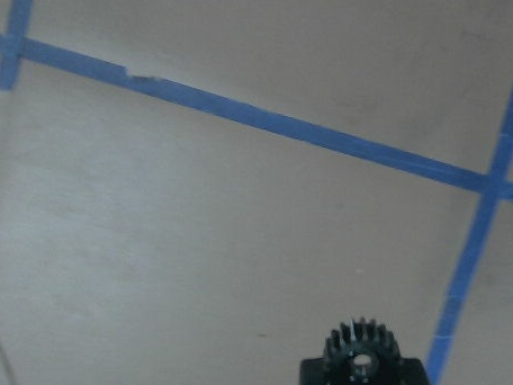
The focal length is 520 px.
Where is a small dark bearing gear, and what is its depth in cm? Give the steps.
Pixel: (360, 345)
Opposite edges: (325, 371), (398, 351)
Span in pixels = √((398 − 325)² + (371 − 351)²) = 76 px
True span ≈ 2.1 cm
Distance from the camera = focal length × true span / span in pixels = 520 × 2.1 / 76 = 14.4 cm
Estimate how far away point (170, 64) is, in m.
0.26
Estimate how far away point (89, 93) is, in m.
0.26
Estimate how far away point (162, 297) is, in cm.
27.4
